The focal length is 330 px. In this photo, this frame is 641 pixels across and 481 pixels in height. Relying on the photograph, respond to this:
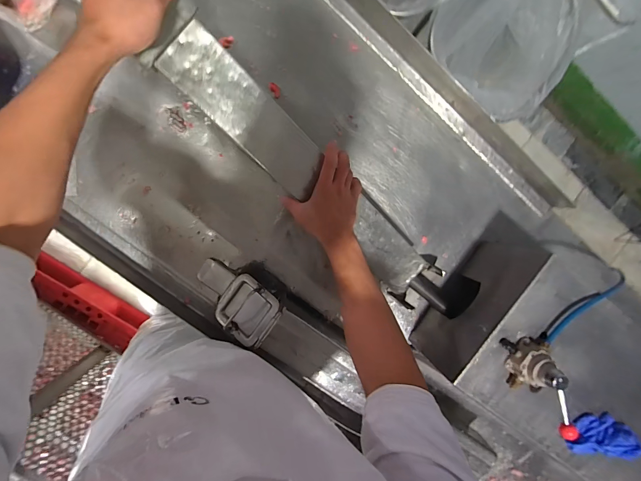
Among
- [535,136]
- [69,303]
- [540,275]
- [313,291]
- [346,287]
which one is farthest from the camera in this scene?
[535,136]

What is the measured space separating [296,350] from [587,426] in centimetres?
56.8

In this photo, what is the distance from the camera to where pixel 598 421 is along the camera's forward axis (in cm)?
62.4

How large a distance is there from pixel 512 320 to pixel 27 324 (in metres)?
0.67

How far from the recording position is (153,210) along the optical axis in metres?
0.69

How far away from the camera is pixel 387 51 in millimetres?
705

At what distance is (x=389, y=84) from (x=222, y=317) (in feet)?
2.00

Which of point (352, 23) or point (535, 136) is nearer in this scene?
point (352, 23)

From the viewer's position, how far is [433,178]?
750 mm

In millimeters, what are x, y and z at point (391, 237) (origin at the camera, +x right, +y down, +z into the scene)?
(141, -6, 645)

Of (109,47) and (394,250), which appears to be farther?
(394,250)

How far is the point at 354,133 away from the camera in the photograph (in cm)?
71.4

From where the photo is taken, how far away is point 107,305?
135.9cm

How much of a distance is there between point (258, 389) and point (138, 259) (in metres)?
0.45

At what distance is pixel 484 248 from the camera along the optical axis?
77.6 centimetres

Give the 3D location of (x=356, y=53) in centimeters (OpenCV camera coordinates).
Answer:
(7.8, -40.3, 70.5)

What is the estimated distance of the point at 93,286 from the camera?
4.618 feet

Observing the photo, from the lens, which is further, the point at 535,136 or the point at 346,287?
the point at 535,136

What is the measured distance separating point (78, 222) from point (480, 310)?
0.82 meters

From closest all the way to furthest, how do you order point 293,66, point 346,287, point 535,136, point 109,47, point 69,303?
point 109,47
point 346,287
point 293,66
point 69,303
point 535,136

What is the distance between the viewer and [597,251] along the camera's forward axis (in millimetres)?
1816

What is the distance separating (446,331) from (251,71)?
0.69 metres

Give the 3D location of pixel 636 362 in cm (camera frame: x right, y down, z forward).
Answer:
(60.5, 23.4, 62.6)
